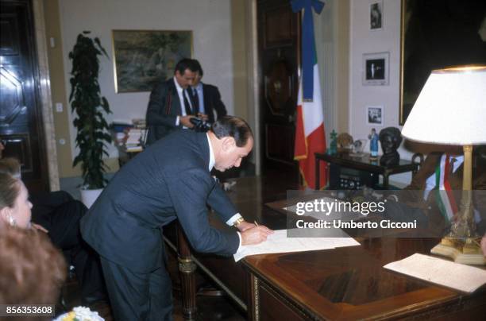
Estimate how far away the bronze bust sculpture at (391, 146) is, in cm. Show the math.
Edge pixels: (390, 126), (391, 166)
True size ≈ 34.0 cm
Size in the image = √((391 - 390)² + (166 - 126)²) = 40 px
Focal length ≈ 460 px
Distance = focal length × true size / size in the image = 460 × 34.0 / 40 = 391.0 cm
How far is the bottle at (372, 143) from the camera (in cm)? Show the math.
Edge pixels: (373, 127), (374, 159)
True size ≈ 28.5 cm
Size in the image = √((374 - 373)² + (159 - 127)²) = 32 px
Distance = focal length × true size / size in the image = 460 × 28.5 / 32 = 409.7 cm
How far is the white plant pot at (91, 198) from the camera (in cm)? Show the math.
Edge pixels: (80, 189), (103, 189)
True size ≈ 26.6 cm
Size in the image = 103 - 80 = 23 px
Distance = focal length × true size / size in the image = 460 × 26.6 / 23 = 532.0 cm
